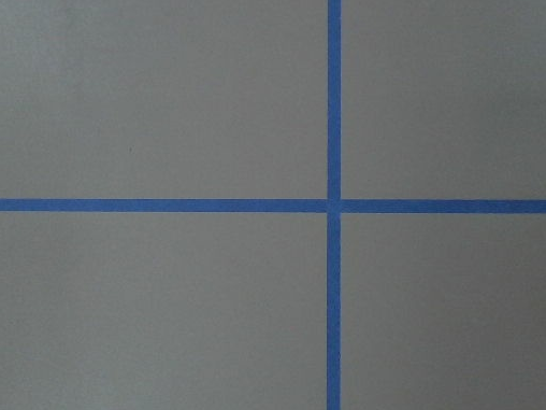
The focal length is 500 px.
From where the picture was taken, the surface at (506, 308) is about 36.1 centimeters away.
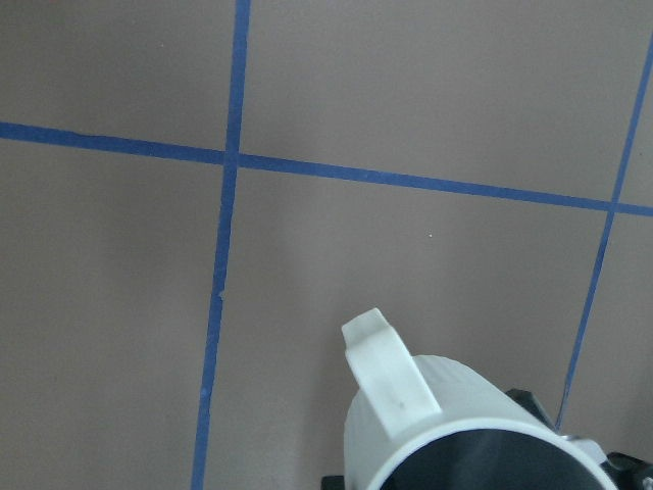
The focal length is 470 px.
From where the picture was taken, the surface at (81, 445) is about 35.3 centimeters away.
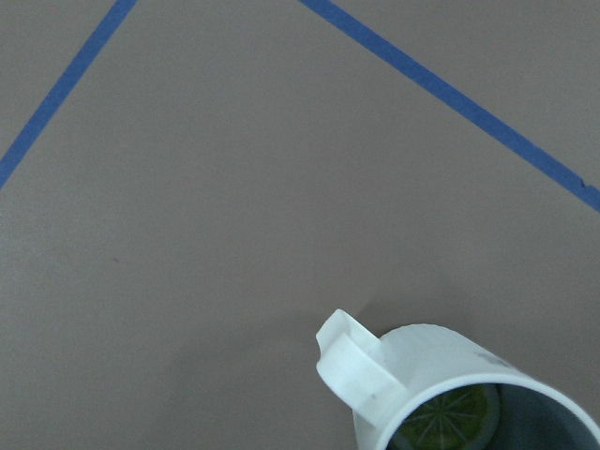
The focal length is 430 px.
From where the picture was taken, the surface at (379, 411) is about 16.3 centimeters away.
